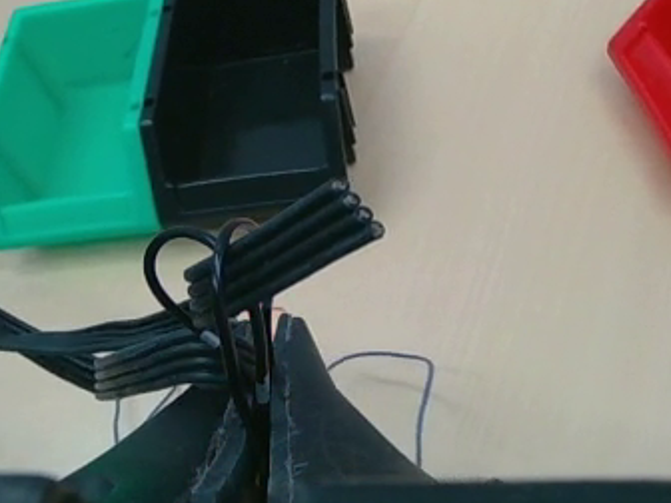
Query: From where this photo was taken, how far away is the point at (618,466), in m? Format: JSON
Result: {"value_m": 0.381}
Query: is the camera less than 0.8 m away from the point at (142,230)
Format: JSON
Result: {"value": true}
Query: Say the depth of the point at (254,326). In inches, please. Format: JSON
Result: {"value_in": 4.8}
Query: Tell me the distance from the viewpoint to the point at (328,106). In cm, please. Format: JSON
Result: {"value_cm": 45.0}
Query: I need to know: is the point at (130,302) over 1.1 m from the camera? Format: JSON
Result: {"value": false}
